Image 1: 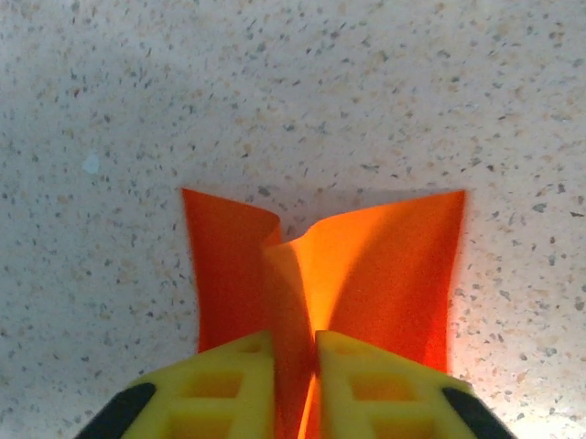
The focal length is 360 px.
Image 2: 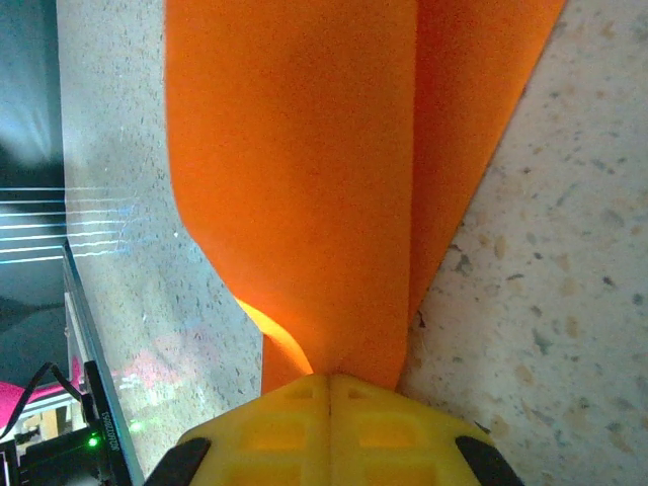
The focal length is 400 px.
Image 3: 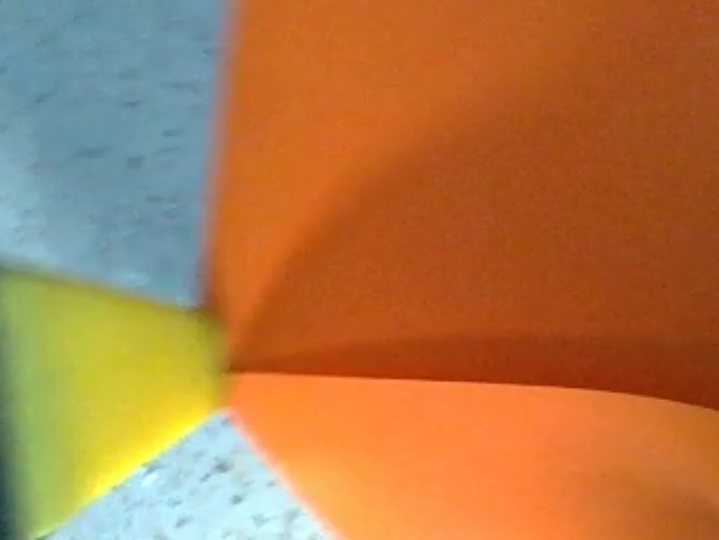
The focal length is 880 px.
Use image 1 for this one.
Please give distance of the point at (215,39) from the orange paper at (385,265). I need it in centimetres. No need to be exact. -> 11 cm
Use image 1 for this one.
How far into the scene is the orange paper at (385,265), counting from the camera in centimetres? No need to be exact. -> 12 cm
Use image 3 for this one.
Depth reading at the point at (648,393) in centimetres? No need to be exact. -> 13 cm
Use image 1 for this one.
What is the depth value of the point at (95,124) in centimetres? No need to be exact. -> 15 cm
